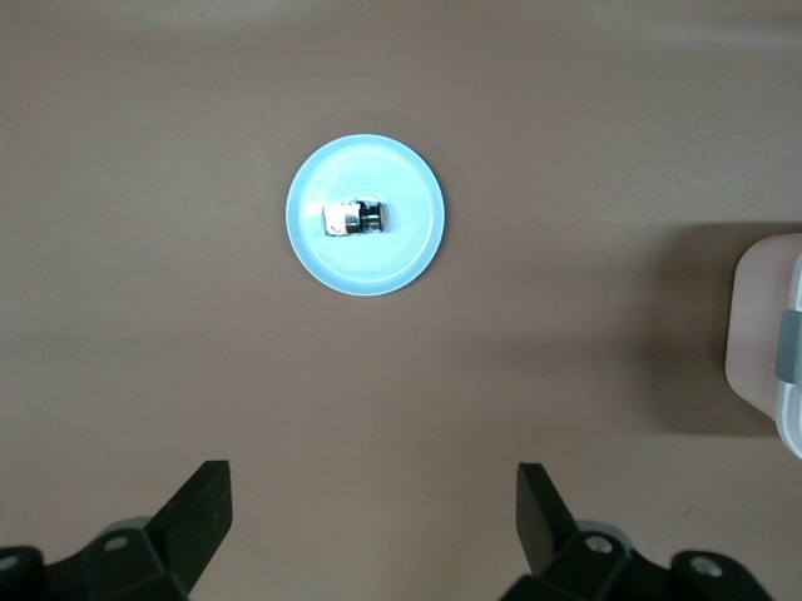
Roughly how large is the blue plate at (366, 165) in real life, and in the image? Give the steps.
Physical span ≈ 18.5 cm
Opposite edges: (365, 134), (365, 294)
Apparent span = 294 - 134 = 160 px
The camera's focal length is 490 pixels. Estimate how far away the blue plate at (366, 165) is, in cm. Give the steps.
Distance = focal length * physical span / apparent span = 490 * 18.5 / 160 = 56.7 cm
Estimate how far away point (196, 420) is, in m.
0.64
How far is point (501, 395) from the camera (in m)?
0.60
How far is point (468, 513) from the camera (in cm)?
63.0
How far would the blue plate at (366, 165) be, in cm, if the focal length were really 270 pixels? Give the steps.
Distance = focal length * physical span / apparent span = 270 * 18.5 / 160 = 31.2 cm
